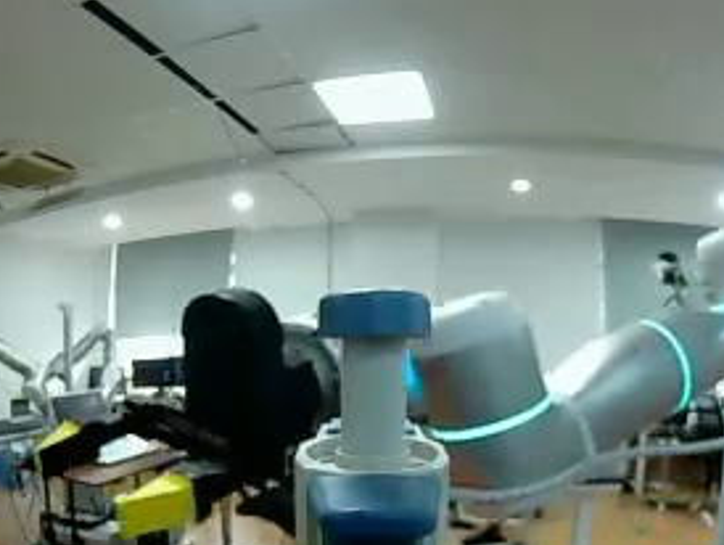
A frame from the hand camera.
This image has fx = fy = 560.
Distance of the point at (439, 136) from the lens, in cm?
about 379.9 cm
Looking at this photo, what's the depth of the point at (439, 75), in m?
about 2.929 m
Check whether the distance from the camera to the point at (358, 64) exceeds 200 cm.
yes
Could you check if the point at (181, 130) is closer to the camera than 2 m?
no
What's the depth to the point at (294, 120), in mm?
about 3532 mm
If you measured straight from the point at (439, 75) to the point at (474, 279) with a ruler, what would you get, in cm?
about 264.0 cm
